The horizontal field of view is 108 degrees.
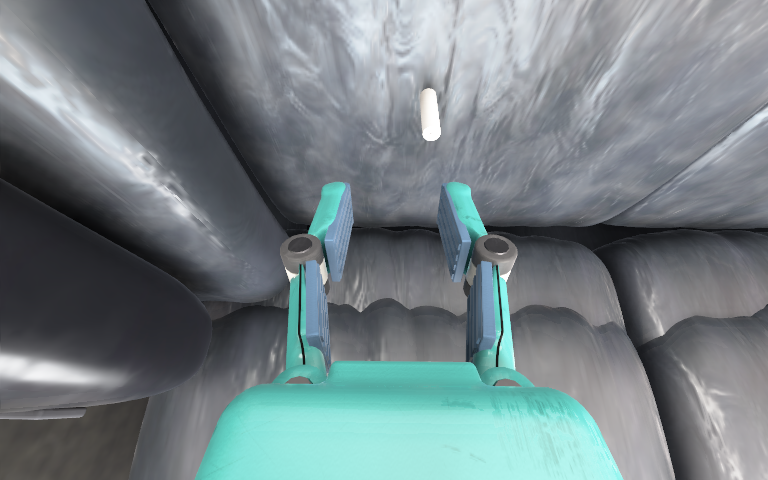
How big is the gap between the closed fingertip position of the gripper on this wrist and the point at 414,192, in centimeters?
22.6

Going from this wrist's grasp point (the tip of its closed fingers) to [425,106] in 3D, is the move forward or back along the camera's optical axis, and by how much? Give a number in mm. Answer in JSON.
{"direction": "forward", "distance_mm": 86}

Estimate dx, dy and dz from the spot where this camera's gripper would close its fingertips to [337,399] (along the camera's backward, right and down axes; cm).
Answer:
(8.4, -1.4, 4.0)

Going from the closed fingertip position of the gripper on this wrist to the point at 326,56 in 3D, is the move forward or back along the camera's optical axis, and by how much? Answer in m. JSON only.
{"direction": "forward", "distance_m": 0.079}

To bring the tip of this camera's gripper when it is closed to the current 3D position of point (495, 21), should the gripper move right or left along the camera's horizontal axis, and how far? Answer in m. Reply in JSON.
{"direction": "right", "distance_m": 0.071}

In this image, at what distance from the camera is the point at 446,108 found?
25.1cm

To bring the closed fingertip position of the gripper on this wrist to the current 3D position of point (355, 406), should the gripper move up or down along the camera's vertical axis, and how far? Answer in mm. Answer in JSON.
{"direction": "down", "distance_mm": 40}

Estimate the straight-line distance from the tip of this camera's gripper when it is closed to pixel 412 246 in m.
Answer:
0.279

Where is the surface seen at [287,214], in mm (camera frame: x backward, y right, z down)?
(-416, -142, -38)

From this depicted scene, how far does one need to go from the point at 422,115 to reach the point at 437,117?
0.012 meters

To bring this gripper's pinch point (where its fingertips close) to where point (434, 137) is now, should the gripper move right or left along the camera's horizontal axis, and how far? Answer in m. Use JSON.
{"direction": "right", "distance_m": 0.033}

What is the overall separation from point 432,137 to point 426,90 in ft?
0.157

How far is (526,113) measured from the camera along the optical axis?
0.830 feet

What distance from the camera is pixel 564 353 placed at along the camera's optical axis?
331 mm

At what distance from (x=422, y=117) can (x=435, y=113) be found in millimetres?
10

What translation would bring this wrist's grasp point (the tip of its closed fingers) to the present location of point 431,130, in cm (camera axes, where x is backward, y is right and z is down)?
(-7.5, 3.0, -7.2)

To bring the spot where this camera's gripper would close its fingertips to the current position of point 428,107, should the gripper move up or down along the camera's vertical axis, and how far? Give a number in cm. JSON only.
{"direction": "up", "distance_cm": 9.3}

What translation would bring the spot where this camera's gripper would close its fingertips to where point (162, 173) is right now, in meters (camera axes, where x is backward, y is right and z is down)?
(-0.040, -0.144, -0.031)

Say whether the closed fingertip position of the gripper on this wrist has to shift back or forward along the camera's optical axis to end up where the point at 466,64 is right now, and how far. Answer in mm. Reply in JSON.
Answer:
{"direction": "forward", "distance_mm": 82}

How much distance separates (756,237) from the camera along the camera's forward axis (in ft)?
1.361
